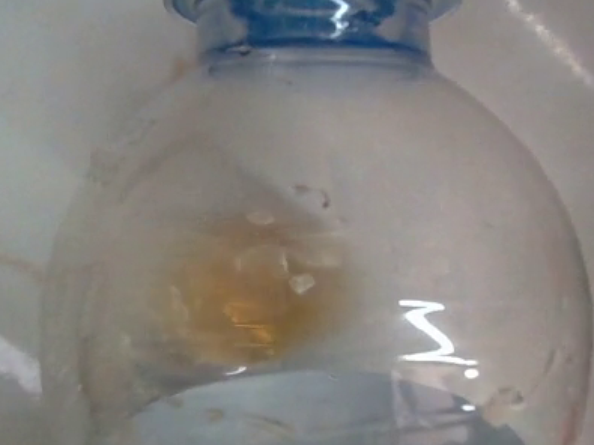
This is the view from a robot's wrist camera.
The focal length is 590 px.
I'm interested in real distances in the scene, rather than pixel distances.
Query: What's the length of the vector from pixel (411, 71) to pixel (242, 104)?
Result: 0.8 inches.
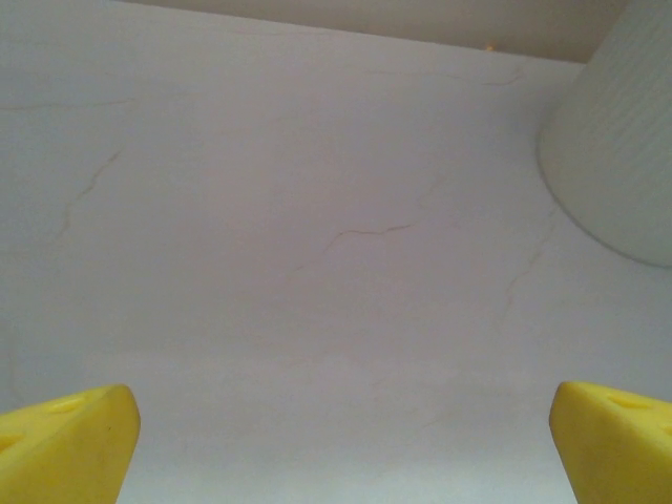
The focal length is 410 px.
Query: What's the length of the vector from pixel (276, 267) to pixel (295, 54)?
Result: 10.8 inches.
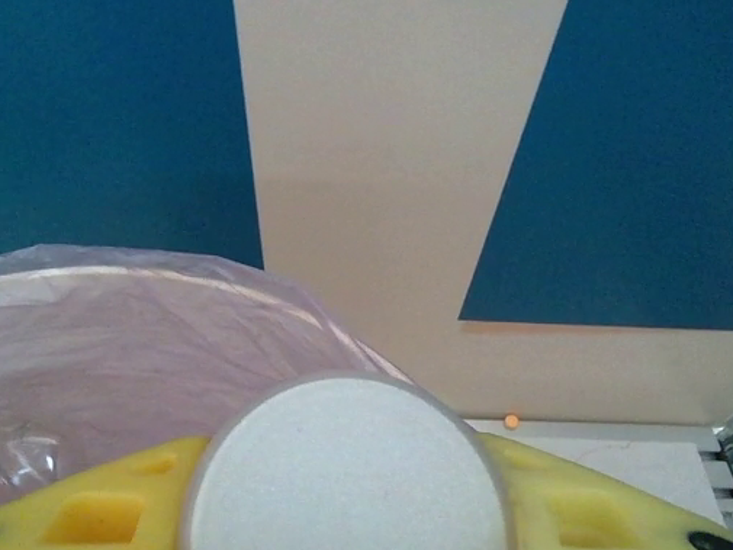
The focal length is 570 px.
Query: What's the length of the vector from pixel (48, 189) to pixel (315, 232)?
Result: 5.5 inches.
